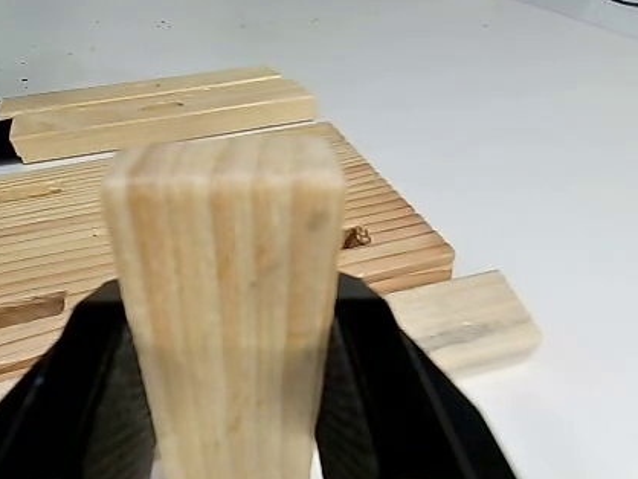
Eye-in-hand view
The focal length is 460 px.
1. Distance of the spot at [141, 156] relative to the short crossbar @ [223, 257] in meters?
0.019 metres
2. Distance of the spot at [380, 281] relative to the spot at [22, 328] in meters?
0.135 metres
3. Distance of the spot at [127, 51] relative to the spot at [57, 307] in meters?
0.309 metres
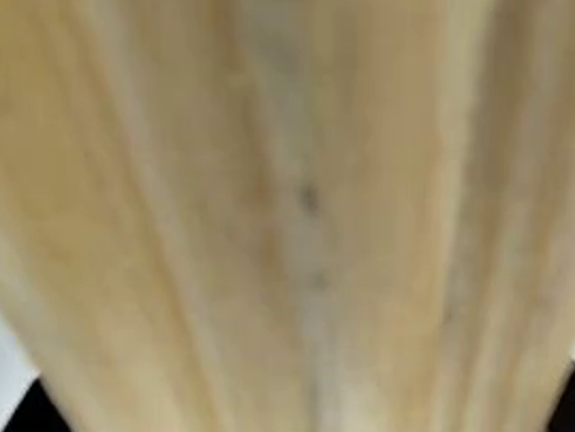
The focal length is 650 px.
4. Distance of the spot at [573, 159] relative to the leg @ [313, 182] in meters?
0.019 metres
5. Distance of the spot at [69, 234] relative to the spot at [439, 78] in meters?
0.029 metres
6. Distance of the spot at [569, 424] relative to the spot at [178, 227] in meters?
0.043 metres
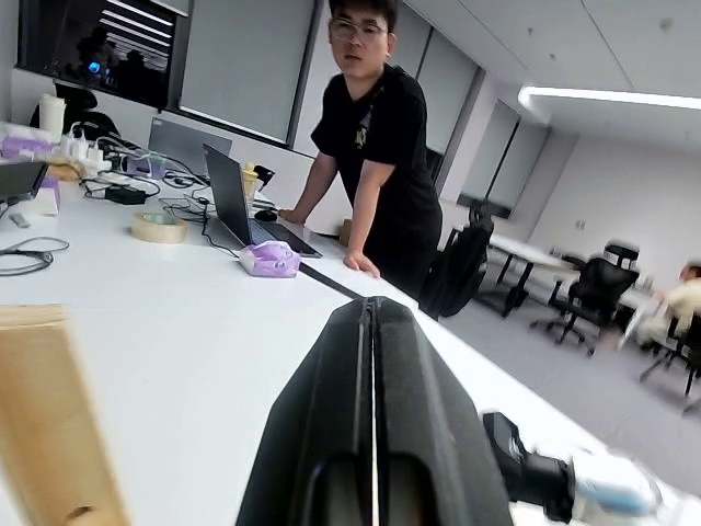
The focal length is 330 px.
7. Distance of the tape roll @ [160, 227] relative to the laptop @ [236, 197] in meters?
0.214 metres
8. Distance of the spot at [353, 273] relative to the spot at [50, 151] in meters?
0.981 metres
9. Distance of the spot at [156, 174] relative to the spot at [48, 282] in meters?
0.936 metres
